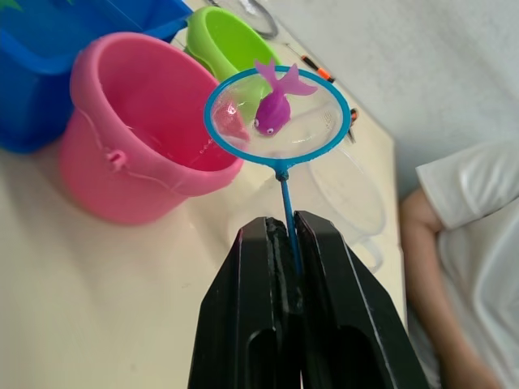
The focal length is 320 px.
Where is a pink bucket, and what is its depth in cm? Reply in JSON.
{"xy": [139, 153], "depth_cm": 16.7}
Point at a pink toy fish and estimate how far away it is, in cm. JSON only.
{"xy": [272, 113], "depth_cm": 16.9}
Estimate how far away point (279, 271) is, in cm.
7.1
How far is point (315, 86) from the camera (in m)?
0.178
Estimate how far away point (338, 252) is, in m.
0.069
